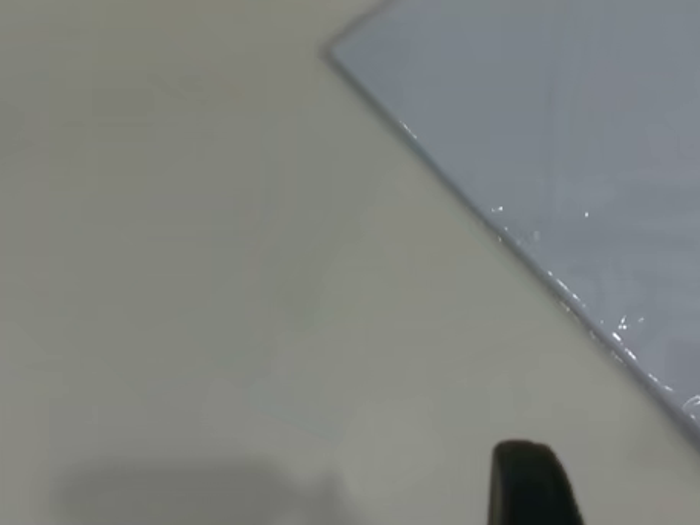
what is distance of the spot at pixel column 274, row 248 to the camera 46.5 cm
distance from camera to the spot at pixel column 175, row 407? 44.0 cm
How far apart are the spot at pixel column 54, row 193 and the spot at pixel column 123, row 91 in real space, point to point? 6.3 cm
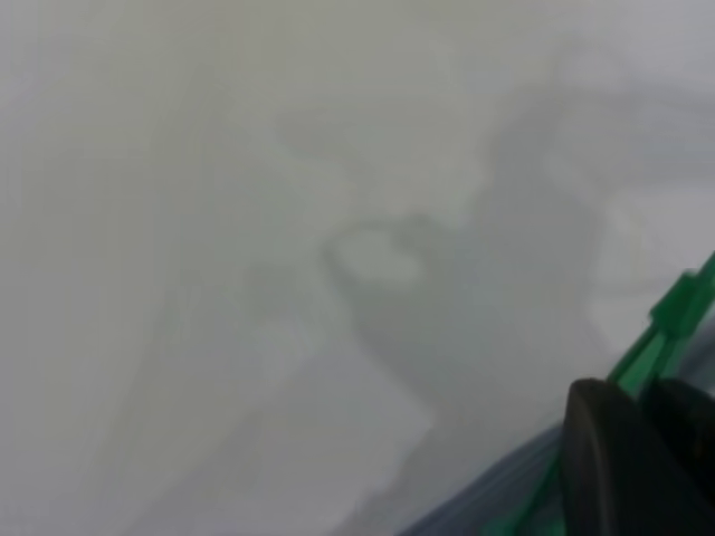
what is distance of the spot at pixel column 296, row 74 to the camera 36.2 cm
distance from camera to the spot at pixel column 465, row 191? 33.8 cm
How far apart are the spot at pixel column 465, row 191 and the spot at pixel column 83, row 303 in real space, point to point? 18.8 cm
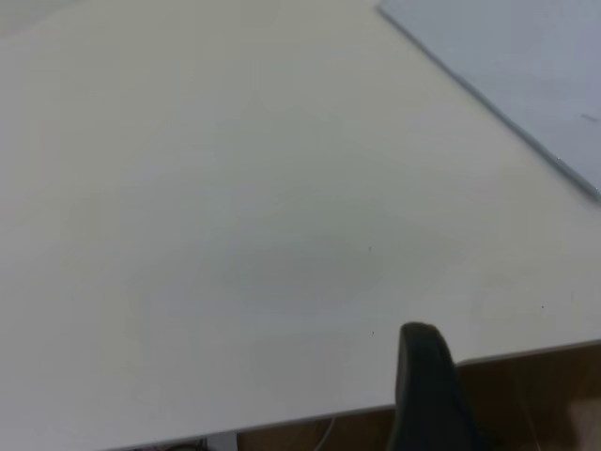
what is distance of the spot at pixel column 500, row 135 to the camera 55.1 cm
distance from camera to the spot at pixel column 147, row 274? 50.8 cm
How far apart are the spot at pixel column 87, row 20 and the spot at pixel column 500, row 135 in real space, point to point? 45.8 cm
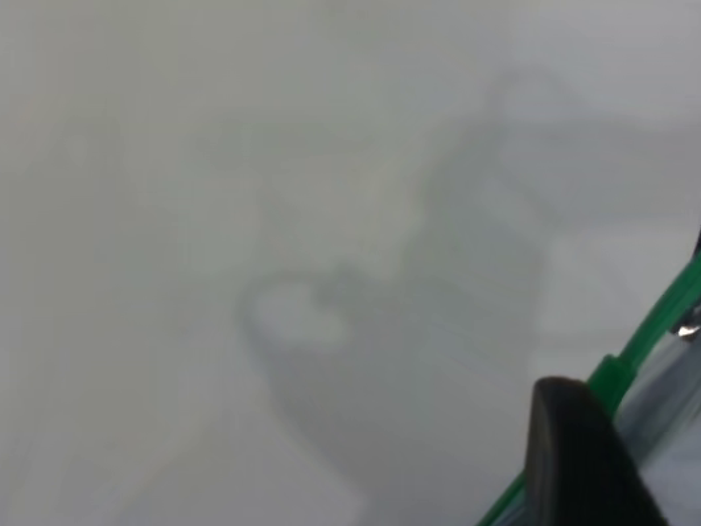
what is distance of the spot at pixel column 368, row 352 to the camera 33.5 cm
distance from camera to the spot at pixel column 564, row 146? 38.6 cm
How far apart are the spot at pixel column 368, row 352 and the spot at pixel column 564, row 146 in real space, point to point? 14.2 cm
